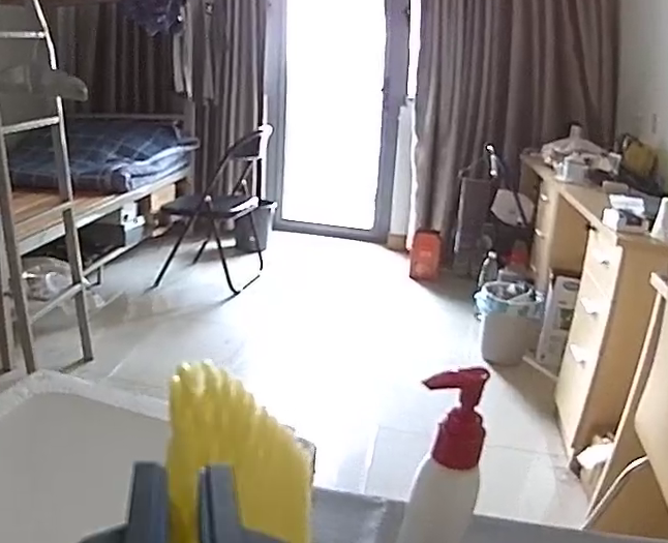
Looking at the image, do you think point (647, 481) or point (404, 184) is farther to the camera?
point (404, 184)

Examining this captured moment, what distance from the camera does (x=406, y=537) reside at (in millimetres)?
331

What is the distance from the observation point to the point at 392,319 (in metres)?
2.90

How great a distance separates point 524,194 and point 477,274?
0.49 m

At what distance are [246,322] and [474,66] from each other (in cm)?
198.3

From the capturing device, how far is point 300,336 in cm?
261.5

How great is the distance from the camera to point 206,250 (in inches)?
137.65

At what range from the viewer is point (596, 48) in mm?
3291

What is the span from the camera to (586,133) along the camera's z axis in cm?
343.2

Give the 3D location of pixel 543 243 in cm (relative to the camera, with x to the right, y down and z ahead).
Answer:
(92.1, -13.0, 266.7)

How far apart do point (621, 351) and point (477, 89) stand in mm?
2154

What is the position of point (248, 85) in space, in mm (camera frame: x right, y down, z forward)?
(-467, -1098, 3611)

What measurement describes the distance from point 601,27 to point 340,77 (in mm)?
1623

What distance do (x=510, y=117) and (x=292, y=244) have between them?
4.915ft

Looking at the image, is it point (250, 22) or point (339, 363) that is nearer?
point (339, 363)

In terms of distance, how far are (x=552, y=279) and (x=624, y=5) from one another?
181.0 centimetres

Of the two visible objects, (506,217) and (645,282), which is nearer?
(645,282)

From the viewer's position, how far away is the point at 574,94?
3416mm

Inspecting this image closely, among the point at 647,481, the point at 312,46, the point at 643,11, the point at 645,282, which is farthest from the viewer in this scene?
the point at 312,46

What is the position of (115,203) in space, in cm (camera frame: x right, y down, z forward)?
(-100.6, -32.8, 282.0)

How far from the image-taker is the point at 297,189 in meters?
3.98

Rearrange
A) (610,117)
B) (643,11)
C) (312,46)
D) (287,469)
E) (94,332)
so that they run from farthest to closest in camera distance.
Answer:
1. (312,46)
2. (610,117)
3. (643,11)
4. (94,332)
5. (287,469)

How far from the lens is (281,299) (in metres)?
2.98
